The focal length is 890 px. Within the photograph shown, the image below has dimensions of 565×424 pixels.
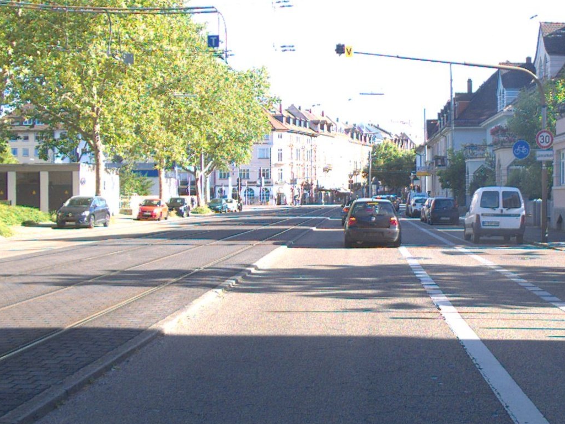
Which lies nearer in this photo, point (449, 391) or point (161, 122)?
point (449, 391)

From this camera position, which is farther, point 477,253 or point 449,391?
point 477,253

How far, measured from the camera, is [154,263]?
19368 mm

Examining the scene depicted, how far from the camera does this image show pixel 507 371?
776cm

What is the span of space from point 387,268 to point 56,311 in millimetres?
8557

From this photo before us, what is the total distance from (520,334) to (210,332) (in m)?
3.47

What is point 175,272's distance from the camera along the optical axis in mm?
17086

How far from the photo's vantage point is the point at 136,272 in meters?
17.1

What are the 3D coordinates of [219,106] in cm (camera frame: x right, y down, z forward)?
(-501, -807, 7240)

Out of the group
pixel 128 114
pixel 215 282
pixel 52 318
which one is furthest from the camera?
pixel 128 114

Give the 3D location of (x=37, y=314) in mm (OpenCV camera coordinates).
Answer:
(-2929, 1176, 11182)

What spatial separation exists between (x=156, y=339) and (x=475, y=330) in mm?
3562

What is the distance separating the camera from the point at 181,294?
13.3 metres

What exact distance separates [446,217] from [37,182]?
101ft

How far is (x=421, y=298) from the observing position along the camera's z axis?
13172 mm

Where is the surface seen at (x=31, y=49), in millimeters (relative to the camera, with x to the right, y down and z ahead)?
(-10140, -6288, 37561)

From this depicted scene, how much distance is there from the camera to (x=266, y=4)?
26.1 m

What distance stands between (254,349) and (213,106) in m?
63.6

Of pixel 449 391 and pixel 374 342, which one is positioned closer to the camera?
pixel 449 391

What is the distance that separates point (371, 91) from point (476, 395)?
5240 cm

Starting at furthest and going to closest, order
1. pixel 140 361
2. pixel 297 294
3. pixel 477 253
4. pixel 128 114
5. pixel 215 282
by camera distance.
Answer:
1. pixel 128 114
2. pixel 477 253
3. pixel 215 282
4. pixel 297 294
5. pixel 140 361

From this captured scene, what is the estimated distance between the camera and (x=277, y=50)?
87.7ft

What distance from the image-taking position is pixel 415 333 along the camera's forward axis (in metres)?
9.86
